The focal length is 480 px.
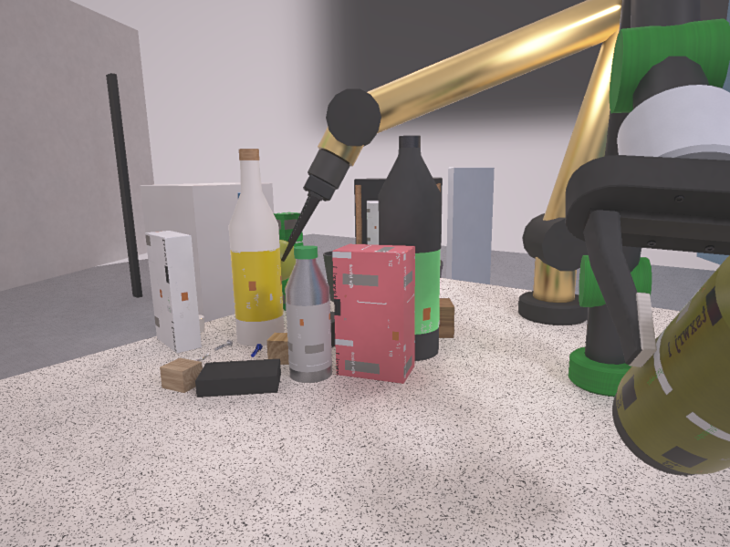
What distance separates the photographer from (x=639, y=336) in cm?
24.7

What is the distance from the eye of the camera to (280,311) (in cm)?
76.0

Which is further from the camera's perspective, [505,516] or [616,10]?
[616,10]

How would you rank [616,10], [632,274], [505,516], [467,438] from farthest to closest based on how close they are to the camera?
1. [616,10]
2. [632,274]
3. [467,438]
4. [505,516]

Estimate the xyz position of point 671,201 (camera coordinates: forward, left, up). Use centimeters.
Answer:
(28.1, -18.1, 4.3)

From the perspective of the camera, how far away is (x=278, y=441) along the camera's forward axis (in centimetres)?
47.7

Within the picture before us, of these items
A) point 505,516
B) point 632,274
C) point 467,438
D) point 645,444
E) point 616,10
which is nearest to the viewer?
point 645,444

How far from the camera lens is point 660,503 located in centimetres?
37.9

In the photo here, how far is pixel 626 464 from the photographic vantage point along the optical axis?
430 mm

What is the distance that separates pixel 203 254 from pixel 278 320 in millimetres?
1997

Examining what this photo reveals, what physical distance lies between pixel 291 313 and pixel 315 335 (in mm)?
41

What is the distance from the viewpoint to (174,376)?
0.589 m

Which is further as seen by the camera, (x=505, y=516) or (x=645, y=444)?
(x=505, y=516)

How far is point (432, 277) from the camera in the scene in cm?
66.1

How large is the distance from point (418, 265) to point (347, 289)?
0.359 feet

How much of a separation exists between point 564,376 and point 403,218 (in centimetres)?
29.3

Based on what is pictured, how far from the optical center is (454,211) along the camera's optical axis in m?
2.623

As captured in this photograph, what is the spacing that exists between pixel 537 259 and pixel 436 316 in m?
0.277

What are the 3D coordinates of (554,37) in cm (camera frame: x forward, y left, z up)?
(75.2, -29.9, 37.3)

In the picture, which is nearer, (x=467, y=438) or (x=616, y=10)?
(x=467, y=438)

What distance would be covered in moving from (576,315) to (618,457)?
404 millimetres

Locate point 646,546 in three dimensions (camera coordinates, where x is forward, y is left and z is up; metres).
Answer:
(0.336, -0.199, -0.193)

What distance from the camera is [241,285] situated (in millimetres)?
728
